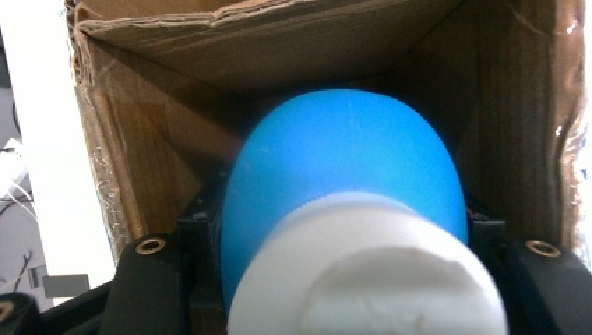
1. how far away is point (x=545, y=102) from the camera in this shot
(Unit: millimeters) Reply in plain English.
That's 61 mm.
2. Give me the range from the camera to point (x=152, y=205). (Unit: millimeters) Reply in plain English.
Point (x=152, y=205) sits about 77 mm away.
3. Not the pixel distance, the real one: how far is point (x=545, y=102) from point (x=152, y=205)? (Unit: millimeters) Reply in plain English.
About 91 mm, straight-line.
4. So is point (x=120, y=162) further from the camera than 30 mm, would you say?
Yes
